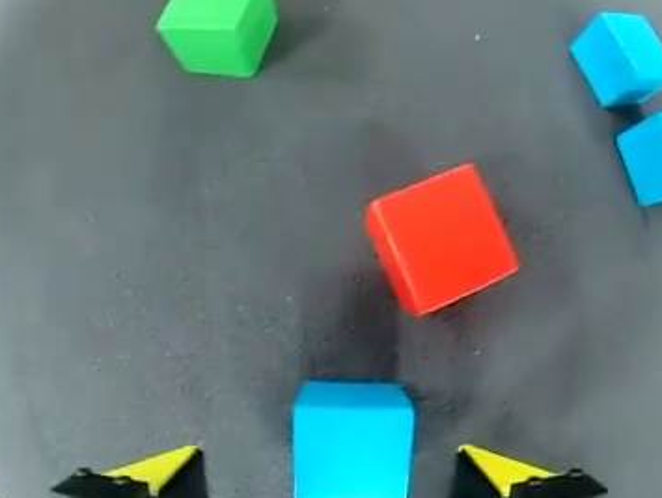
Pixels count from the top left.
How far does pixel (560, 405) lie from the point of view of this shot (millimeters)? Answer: 111 mm
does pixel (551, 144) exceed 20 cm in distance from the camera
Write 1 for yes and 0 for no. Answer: 0
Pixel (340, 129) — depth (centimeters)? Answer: 12.7 cm
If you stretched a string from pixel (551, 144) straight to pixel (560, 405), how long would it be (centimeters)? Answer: 9.3 cm
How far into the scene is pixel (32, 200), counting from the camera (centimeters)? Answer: 13.1 cm
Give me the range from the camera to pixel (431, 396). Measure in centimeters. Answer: 11.4 cm
